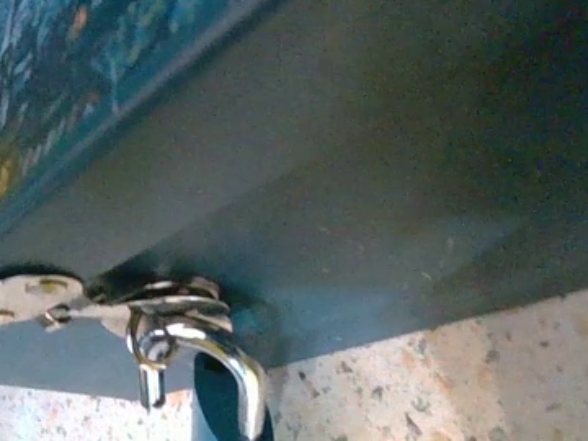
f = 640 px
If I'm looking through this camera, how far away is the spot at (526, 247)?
Roughly 81 millimeters.
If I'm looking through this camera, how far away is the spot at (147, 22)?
Roughly 49 millimeters.
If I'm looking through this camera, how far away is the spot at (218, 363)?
Roughly 108 millimeters.
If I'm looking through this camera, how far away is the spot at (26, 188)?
Roughly 59 millimeters.
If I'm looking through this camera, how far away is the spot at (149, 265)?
Roughly 82 millimeters.
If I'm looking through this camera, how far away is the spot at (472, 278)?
Roughly 90 millimeters.
